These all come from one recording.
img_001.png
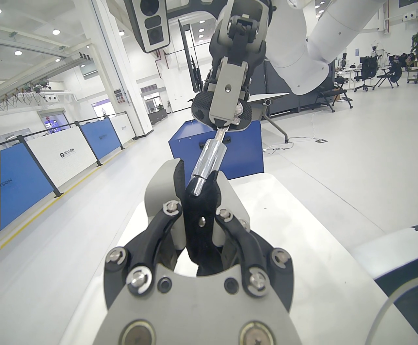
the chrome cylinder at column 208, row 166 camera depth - 5.0 inches
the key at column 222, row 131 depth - 5.5 inches
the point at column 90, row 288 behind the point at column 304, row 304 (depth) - 3.4 inches
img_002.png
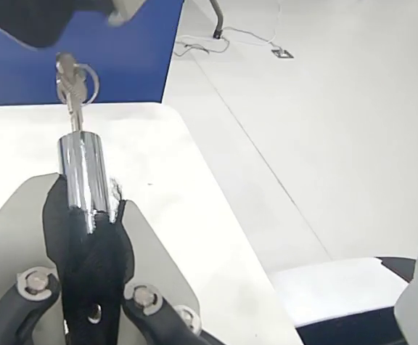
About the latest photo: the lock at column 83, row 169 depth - 4.9 inches
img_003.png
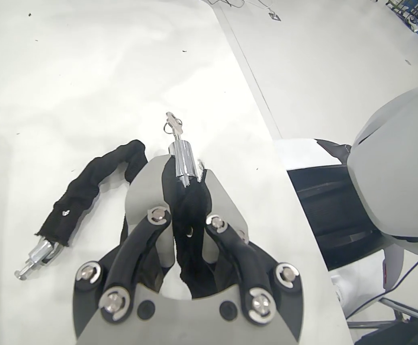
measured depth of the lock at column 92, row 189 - 6.9 inches
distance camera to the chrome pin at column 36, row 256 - 5.4 inches
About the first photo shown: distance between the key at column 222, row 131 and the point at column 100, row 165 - 188.8 inches
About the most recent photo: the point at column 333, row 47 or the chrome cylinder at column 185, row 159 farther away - the point at column 333, row 47
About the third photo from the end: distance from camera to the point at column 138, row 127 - 235.1 inches
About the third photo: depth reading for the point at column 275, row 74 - 63.5 inches
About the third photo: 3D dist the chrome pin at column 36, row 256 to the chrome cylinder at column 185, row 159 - 5.9 inches
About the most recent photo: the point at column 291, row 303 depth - 2.6 inches
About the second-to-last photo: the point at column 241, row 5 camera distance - 134.2 inches
